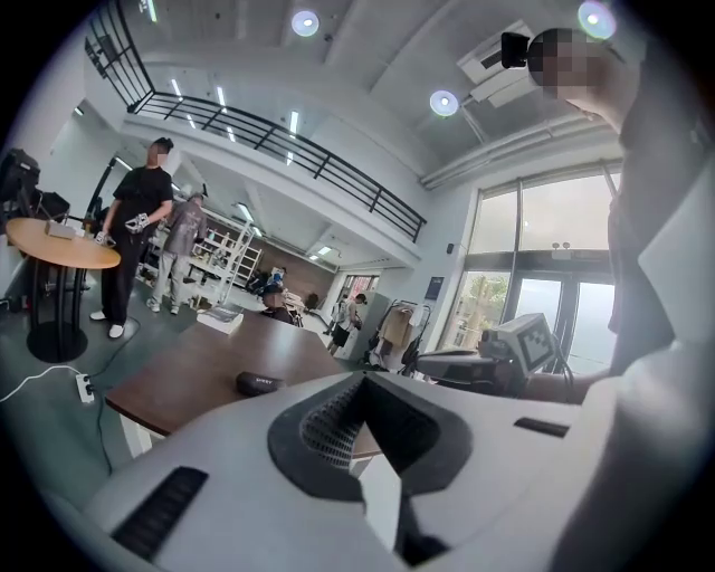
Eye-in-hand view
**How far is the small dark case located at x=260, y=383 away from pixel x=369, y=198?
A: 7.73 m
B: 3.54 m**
B

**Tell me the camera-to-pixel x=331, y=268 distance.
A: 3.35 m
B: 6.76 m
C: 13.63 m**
B

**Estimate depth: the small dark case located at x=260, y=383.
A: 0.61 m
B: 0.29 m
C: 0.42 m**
C

